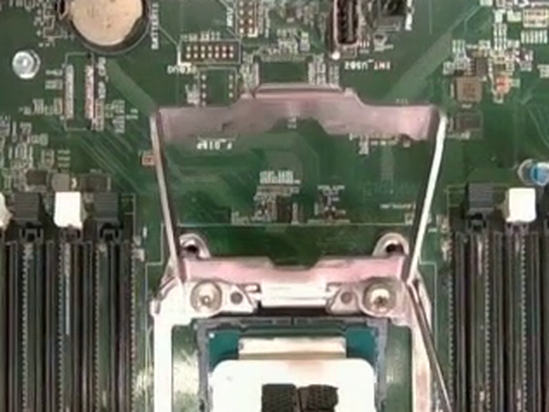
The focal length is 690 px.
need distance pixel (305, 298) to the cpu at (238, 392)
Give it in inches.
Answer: ~1.2in
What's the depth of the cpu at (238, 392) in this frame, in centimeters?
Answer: ~18.4cm
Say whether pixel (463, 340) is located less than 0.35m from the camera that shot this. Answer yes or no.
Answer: Yes
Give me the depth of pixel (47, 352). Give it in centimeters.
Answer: ~19.0cm
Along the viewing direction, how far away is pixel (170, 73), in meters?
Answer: ~0.189m
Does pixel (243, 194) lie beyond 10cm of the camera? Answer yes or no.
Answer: Yes
